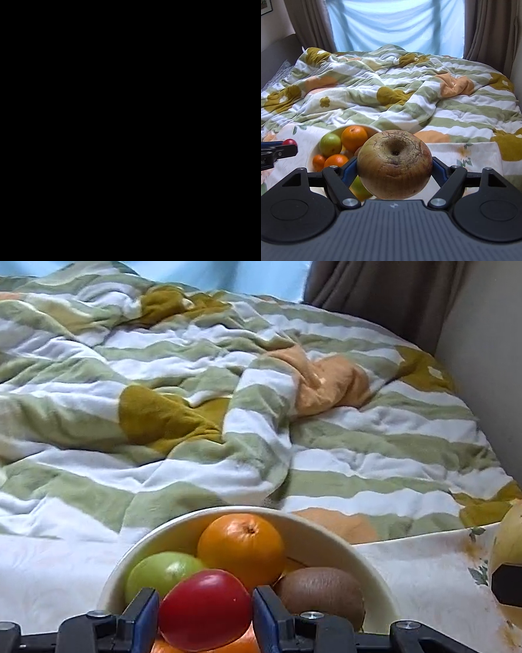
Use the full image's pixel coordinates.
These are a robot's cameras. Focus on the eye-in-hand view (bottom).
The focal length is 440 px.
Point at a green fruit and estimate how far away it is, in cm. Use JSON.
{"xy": [161, 571], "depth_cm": 24.2}
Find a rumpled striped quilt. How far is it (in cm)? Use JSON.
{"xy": [89, 393], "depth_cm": 64.6}
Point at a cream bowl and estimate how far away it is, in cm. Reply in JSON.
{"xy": [375, 579], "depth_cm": 27.9}
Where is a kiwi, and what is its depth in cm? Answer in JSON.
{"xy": [321, 595], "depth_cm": 25.3}
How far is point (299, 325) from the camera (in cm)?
101.7
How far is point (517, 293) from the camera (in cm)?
79.4
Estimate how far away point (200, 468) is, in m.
0.55
